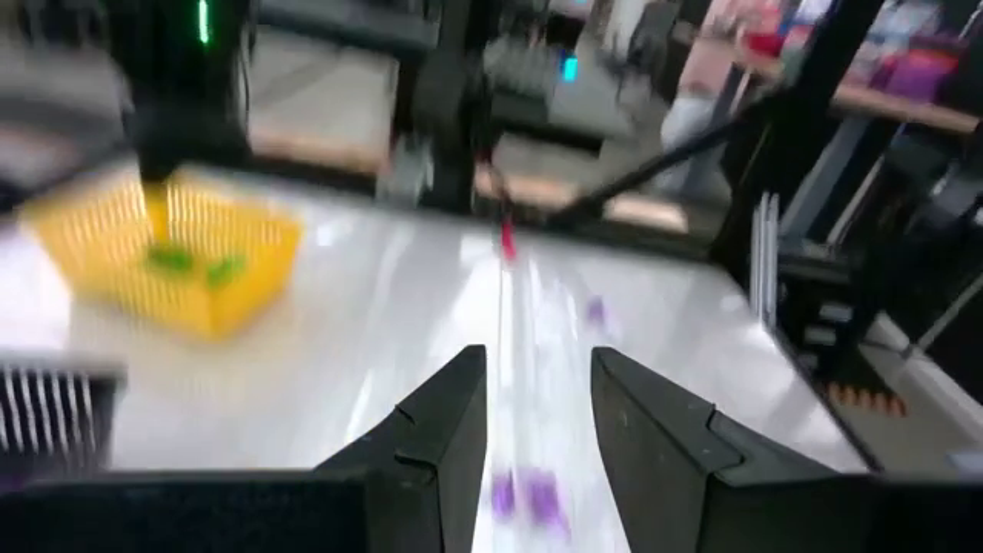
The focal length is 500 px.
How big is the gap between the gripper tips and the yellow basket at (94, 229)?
41.7 centimeters.
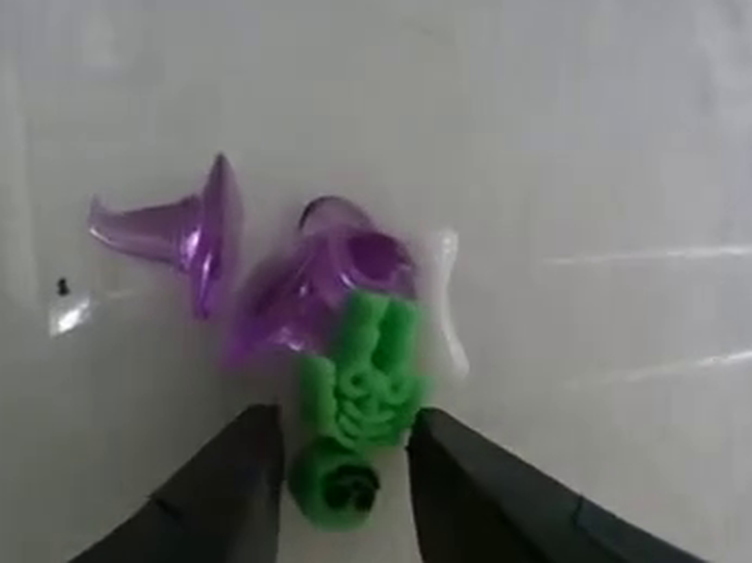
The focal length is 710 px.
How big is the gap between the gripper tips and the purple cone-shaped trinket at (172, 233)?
4.3 centimeters.
